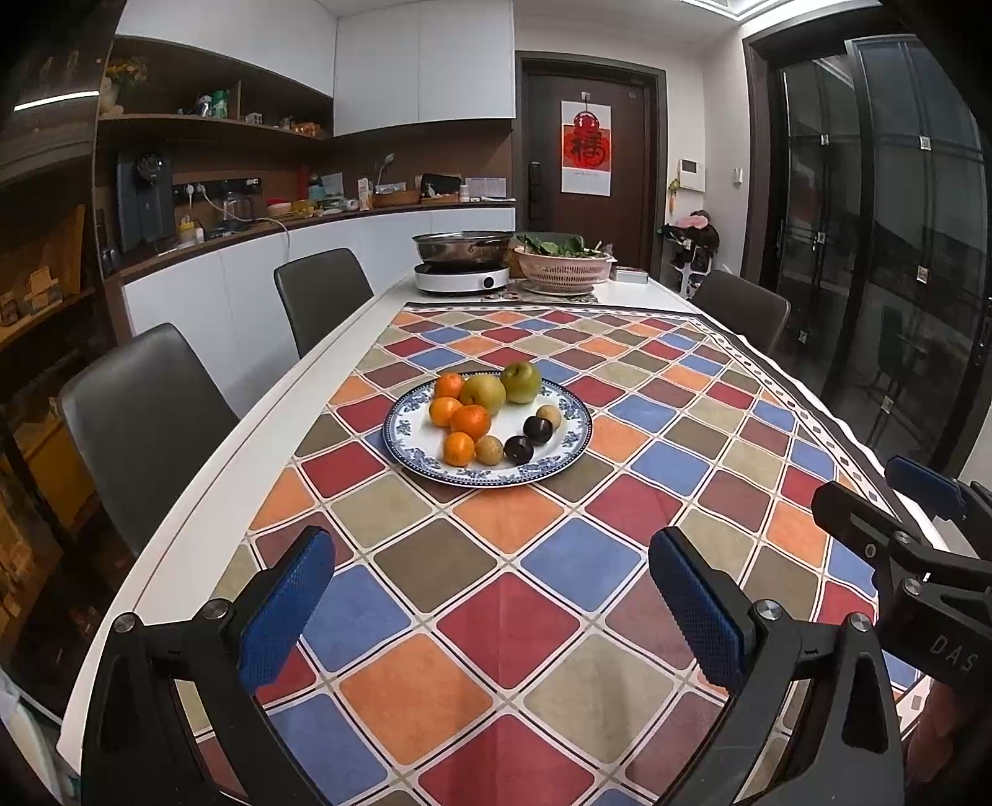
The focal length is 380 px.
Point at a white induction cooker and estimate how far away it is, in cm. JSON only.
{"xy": [462, 278], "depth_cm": 85.6}
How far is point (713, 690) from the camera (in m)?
0.16
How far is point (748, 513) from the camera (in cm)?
28.5
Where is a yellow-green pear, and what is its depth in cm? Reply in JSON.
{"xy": [482, 392], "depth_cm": 39.8}
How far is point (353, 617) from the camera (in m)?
0.22
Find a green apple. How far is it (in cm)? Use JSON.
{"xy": [519, 382], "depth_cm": 42.1}
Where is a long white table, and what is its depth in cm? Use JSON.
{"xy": [205, 496], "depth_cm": 30.6}
